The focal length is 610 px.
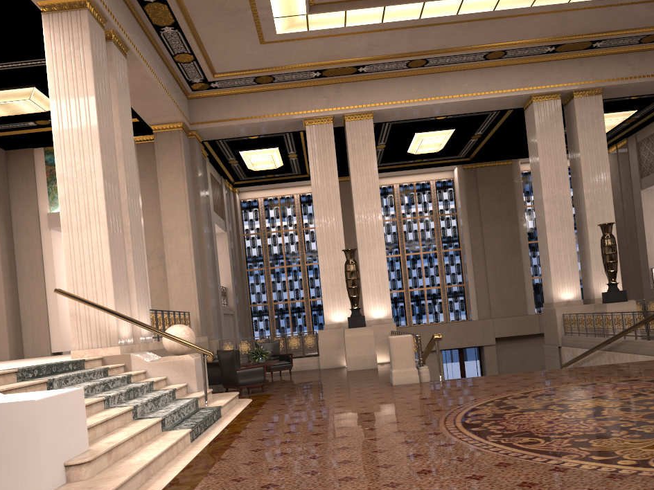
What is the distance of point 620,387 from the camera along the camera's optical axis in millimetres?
7426

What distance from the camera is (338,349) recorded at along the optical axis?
14979 millimetres

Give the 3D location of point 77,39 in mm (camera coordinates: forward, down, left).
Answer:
(9514, -3062, 3742)

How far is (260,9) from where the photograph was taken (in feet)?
40.7

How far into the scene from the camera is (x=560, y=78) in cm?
1590

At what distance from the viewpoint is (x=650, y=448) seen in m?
4.38

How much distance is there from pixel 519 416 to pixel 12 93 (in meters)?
11.7

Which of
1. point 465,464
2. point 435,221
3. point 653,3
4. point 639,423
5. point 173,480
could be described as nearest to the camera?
point 465,464

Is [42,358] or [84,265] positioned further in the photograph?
[42,358]

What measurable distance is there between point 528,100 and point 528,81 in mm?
560

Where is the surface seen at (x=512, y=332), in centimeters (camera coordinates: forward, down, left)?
(2155, 311, -658)

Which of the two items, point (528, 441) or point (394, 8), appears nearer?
point (528, 441)

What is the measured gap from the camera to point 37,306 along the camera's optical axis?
15455 mm

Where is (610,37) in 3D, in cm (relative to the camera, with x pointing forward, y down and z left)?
(1521, -489, -672)

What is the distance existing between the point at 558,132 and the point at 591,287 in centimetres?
401

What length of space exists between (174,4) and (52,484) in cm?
976

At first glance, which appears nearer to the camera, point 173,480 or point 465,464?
point 465,464

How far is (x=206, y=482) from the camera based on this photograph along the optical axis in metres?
4.57

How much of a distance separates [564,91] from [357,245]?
6.46 meters

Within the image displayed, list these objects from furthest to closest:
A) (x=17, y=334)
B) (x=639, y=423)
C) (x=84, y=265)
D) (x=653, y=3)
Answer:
(x=17, y=334) → (x=653, y=3) → (x=84, y=265) → (x=639, y=423)

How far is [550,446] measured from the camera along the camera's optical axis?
4749 millimetres

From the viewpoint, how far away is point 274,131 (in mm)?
16657

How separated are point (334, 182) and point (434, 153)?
680cm
